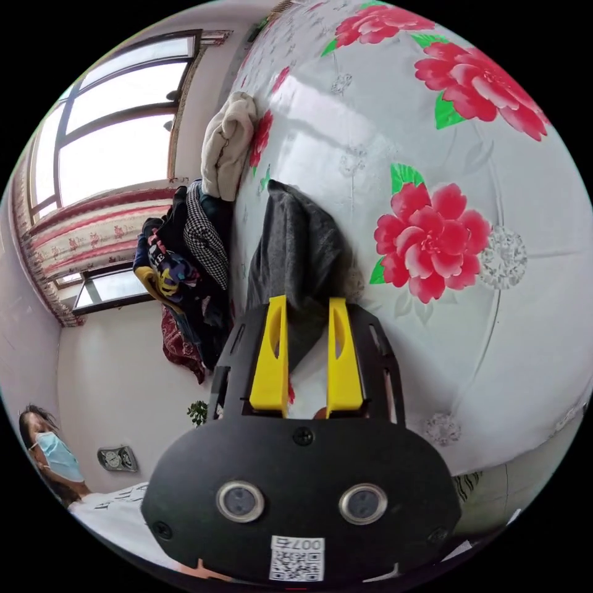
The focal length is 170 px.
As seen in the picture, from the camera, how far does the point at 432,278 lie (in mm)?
103

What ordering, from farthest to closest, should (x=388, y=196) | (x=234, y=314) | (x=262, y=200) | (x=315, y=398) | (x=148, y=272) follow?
(x=234, y=314) → (x=148, y=272) → (x=262, y=200) → (x=315, y=398) → (x=388, y=196)

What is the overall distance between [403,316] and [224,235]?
2.195 feet

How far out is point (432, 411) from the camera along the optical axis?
4.03 inches

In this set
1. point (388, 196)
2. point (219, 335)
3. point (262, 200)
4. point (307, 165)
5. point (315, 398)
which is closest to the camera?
point (388, 196)

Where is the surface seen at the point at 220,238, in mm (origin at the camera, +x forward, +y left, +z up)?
(601, 294, 239)

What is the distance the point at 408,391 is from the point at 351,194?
195 mm

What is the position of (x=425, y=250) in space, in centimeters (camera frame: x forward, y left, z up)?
(10.4, -9.4, 3.7)

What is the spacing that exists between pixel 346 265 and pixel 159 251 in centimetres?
64.3

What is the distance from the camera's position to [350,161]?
5.49 inches

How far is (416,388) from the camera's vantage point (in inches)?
4.62

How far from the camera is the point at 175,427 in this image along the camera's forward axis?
138.4 cm

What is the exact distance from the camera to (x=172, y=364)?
5.964ft

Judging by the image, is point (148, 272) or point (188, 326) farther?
point (188, 326)

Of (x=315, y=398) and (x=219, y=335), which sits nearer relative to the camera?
(x=315, y=398)

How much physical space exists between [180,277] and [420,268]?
0.644 m

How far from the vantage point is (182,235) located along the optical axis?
1.674 feet

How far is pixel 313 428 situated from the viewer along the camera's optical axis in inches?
1.82

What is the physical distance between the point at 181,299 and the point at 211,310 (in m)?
0.238

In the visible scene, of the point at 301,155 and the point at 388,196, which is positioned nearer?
the point at 388,196

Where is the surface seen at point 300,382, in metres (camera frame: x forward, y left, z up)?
(0.291, -0.005, -0.146)

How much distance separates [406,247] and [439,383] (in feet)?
0.366

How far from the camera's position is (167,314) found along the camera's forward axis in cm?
179.3
